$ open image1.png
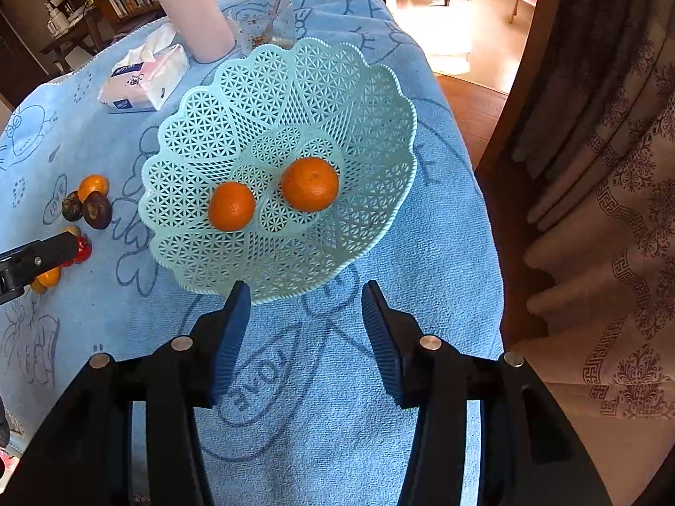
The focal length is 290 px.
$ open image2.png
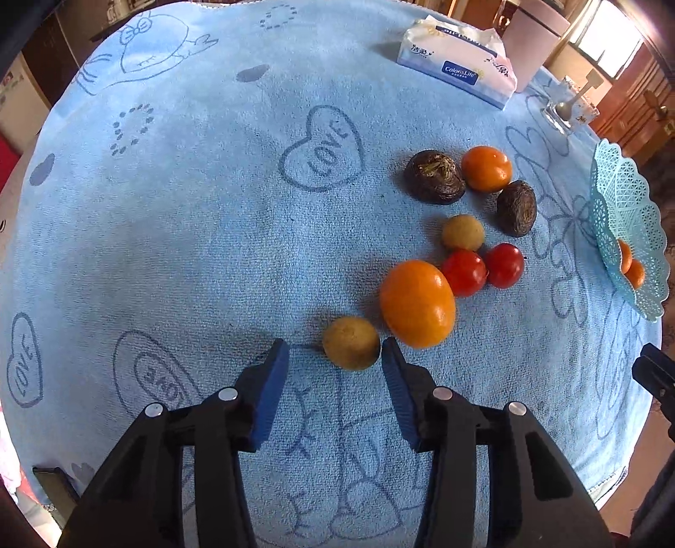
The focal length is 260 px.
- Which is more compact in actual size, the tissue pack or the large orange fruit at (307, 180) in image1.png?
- The large orange fruit.
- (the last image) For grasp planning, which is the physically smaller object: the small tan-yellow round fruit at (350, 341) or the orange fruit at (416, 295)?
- The small tan-yellow round fruit.
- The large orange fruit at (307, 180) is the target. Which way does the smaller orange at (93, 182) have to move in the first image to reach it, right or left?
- Right.
